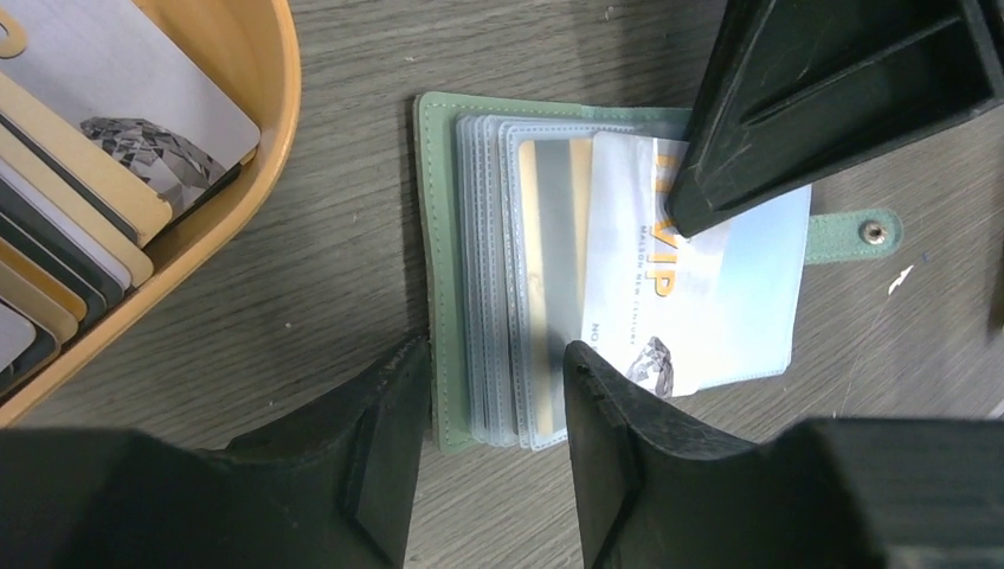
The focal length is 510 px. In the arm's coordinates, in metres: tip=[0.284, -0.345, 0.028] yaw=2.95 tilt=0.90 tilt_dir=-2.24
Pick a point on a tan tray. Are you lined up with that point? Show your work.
Tan tray: pixel (235, 34)
Where the gripper would land, going straight down: (493, 349)
Gap right in the image ≈ -0.063 m
Gap up in the image ≈ 0.075 m
Image right, in the arm's axes = (cos(yaw), sin(yaw)) = (cos(2.95), sin(2.95)) = (-0.982, 0.190)
Image up, in the arm's axes = (-sin(yaw), cos(yaw)) = (-0.190, -0.982)
Move = gap right × image right + gap up × image up = -0.063 × (-0.982, 0.190) + 0.075 × (-0.190, -0.982) = (0.048, -0.086) m
Goal = tip + move = (0.284, -0.345) + (0.048, -0.086) = (0.332, -0.431) m
Distance to move = √(0.048² + (-0.086)²) = 0.098 m
Lined up (within 0.02 m)? 0.098 ≥ 0.02, so no
